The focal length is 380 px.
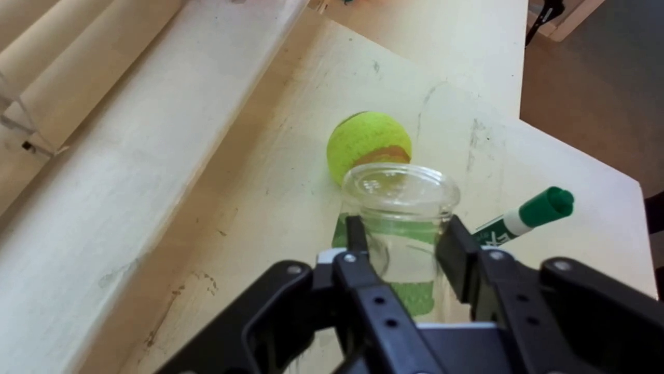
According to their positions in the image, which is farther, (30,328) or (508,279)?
(30,328)

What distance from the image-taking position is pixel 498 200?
1.161ft

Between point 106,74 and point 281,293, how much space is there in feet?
0.526

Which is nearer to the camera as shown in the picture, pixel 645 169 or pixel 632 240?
pixel 632 240

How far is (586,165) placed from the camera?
42.2cm

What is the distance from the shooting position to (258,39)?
249 millimetres

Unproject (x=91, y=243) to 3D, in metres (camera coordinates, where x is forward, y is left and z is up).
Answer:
(0.168, 0.108, -0.024)

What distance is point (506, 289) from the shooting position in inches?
3.99

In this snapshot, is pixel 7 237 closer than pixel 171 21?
Yes

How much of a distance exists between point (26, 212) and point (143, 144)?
5.7 cm

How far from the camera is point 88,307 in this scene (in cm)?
15.8

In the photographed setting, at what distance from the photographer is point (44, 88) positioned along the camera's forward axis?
158 mm

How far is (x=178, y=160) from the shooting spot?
0.645ft

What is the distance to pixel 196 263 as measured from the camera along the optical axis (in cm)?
24.7

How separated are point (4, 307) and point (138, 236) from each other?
5.3 centimetres

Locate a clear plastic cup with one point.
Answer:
(405, 235)

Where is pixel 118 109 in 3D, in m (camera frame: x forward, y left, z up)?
(0.199, 0.113, 0.042)

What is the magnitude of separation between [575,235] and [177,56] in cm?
37.3
